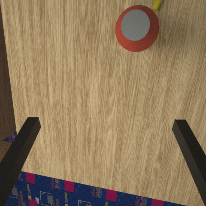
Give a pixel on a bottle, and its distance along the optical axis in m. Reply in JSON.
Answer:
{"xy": [137, 28], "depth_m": 0.182}

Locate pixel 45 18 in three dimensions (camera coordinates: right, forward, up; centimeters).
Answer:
(-12.6, 38.5, 18.7)

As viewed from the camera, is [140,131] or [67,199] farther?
[67,199]

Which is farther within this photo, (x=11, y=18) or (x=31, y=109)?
(x=31, y=109)

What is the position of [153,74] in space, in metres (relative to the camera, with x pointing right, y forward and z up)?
(0.109, 0.376, 0.061)

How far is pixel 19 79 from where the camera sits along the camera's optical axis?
450 mm

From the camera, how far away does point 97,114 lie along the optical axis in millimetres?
435

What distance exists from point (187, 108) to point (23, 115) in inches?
16.65

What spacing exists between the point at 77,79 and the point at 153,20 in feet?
0.795

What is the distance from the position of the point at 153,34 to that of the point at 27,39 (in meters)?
0.313

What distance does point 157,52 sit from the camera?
36.0cm

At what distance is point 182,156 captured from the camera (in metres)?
0.423

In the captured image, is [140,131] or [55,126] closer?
[140,131]

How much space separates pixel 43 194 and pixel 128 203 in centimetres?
82.8

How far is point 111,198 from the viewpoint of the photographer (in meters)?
1.532

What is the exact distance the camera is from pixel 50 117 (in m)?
0.467

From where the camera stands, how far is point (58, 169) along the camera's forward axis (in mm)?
520

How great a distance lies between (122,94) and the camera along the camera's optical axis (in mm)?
405
